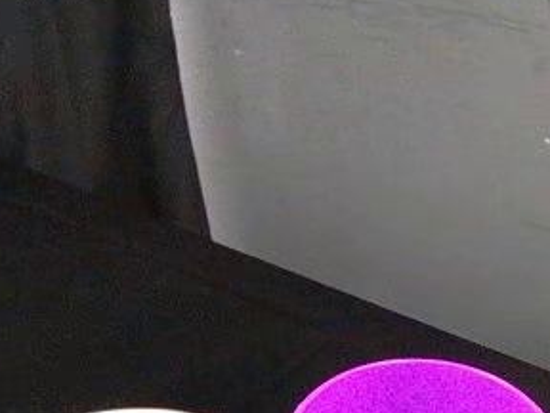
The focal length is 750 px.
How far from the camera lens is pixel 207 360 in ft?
1.550

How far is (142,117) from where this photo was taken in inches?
35.91

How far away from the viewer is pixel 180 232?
24.74 inches

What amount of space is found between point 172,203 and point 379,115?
0.910 ft

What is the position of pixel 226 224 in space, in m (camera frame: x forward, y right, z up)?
(1.061, -0.065, -0.026)

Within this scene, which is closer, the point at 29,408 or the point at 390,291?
the point at 29,408

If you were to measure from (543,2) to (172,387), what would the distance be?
1.539 ft

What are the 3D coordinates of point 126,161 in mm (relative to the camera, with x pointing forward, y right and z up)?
(943, -176, 53)

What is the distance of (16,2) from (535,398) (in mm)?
728

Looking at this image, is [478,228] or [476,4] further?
[478,228]

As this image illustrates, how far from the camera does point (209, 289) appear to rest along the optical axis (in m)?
0.544

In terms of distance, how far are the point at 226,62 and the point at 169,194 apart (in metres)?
0.179

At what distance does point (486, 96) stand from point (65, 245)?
1.354 ft

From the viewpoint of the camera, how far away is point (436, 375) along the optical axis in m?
0.149

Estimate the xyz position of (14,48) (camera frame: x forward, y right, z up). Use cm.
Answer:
(90.7, -29.4, 17.8)

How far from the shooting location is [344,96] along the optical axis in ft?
2.780

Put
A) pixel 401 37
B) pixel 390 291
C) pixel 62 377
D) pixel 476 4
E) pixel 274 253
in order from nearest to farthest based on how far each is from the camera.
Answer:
pixel 62 377 < pixel 476 4 < pixel 401 37 < pixel 390 291 < pixel 274 253

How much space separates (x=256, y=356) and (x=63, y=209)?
286 mm

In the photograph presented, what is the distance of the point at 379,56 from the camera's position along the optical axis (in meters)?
0.799

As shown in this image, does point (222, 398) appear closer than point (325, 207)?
Yes

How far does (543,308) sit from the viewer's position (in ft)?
2.497

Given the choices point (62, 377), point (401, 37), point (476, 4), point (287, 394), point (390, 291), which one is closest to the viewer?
point (287, 394)

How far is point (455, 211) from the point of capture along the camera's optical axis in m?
0.797
